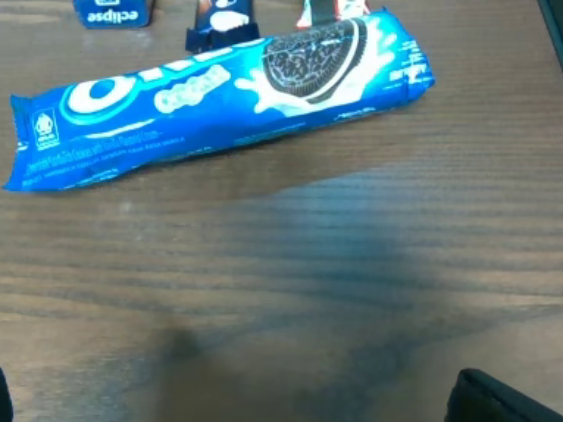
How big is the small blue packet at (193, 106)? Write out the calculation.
True span ≈ 17.0 cm
Edge pixels: (18, 147), (422, 54)
Span in the image = √((422 − 18)² + (147 − 54)²) = 415 px
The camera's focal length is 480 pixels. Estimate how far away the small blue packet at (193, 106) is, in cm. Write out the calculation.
Depth = focal length × true span / span in the image = 480 × 17.0 / 415 = 19.7 cm
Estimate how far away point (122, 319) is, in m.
0.190
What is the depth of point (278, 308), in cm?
18.8
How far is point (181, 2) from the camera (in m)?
0.277
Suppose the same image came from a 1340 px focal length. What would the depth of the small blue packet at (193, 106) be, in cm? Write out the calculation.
Depth = focal length × true span / span in the image = 1340 × 17.0 / 415 = 54.9 cm
